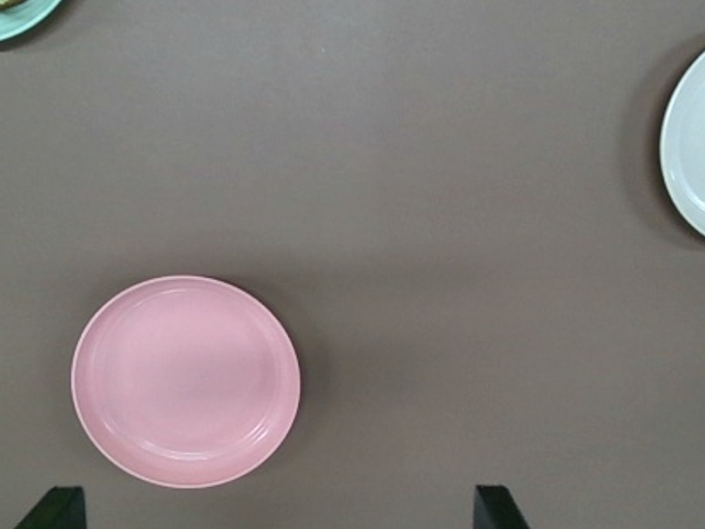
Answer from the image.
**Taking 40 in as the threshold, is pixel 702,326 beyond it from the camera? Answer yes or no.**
no

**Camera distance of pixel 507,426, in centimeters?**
Looks like 63.3 cm.

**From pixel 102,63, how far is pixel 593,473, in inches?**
About 23.2 in apart.

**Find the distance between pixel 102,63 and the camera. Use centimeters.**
Roughly 52.8 cm.

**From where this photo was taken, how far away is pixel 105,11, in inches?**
Estimated at 20.4 in.

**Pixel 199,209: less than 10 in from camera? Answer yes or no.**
no

